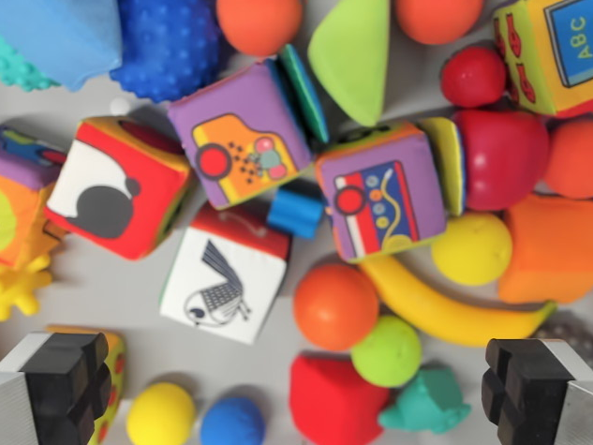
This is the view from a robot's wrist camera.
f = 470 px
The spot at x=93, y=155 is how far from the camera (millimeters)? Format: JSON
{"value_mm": 327}
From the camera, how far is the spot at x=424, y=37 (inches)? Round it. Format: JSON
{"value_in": 13}
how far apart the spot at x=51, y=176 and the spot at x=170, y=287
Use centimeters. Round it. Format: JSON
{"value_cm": 12}
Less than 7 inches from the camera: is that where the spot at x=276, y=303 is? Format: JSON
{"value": false}
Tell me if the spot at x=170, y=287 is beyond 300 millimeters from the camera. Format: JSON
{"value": true}
